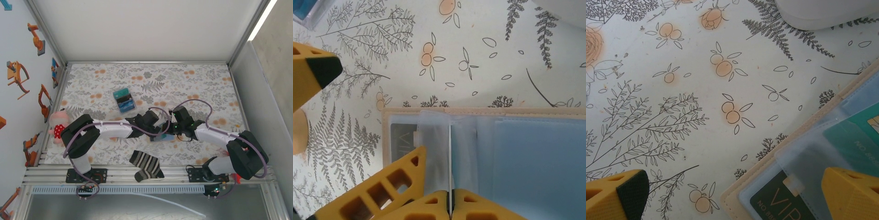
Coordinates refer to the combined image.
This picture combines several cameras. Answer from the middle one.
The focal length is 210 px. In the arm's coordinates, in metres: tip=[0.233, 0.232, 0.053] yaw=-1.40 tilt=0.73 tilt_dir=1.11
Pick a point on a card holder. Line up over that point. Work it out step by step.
Card holder: pixel (543, 168)
Spot straight below the gripper: (486, 179)
Offset right in the picture ~ 0.030 m
Offset up in the picture ~ 0.011 m
Picture right, in the arm's axes = (cos(yaw), sin(yaw)) = (cos(-1.40), sin(-1.40)) = (0.170, -0.985)
Picture up, in the arm's axes = (-sin(yaw), cos(yaw)) = (0.985, 0.170)
Move = offset right * picture right + offset up * picture up = 0.030 * (0.170, -0.985) + 0.011 * (0.985, 0.170) = (0.016, -0.028) m
Goal = tip + move = (0.233, 0.232) + (0.016, -0.028) = (0.249, 0.204) m
Distance to move = sqrt(0.016**2 + (-0.028)**2) = 0.032 m
Lined up before moving (within 0.02 m)? 0.032 >= 0.02, so no
